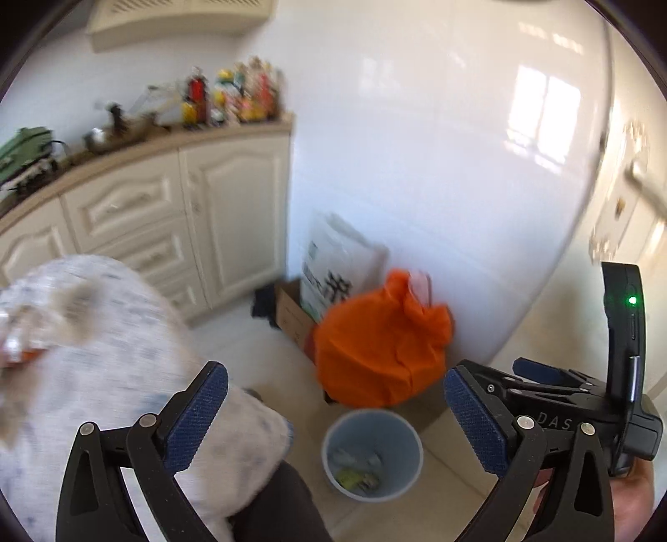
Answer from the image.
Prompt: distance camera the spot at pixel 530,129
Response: It's roughly 12.8 inches from the lens.

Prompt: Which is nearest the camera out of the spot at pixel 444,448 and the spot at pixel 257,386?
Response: The spot at pixel 444,448 is closer.

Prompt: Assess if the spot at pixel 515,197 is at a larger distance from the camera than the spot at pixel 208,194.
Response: Nope

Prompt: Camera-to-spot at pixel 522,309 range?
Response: 19.7 inches from the camera.

